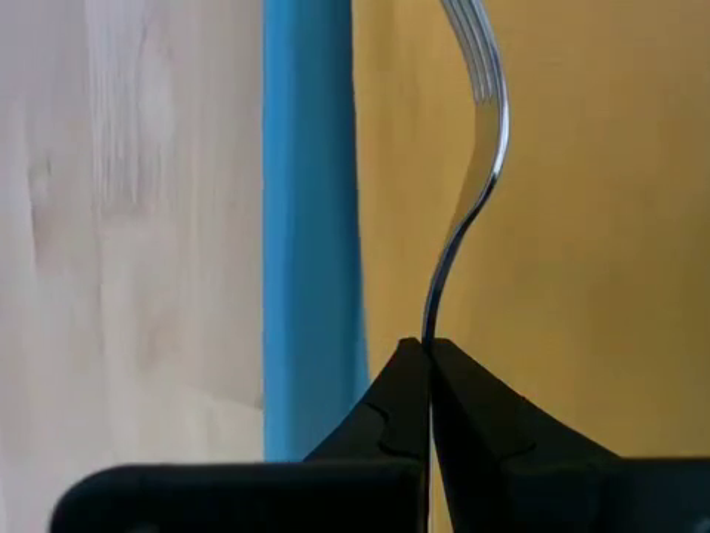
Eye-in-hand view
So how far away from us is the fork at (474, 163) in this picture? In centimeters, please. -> 11.9 centimeters
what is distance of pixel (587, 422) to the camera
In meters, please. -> 0.114 meters
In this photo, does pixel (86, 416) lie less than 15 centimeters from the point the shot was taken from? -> No
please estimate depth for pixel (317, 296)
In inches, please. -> 5.3 inches
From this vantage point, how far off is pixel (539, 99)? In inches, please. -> 4.3 inches
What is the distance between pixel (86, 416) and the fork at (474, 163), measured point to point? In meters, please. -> 0.221 meters
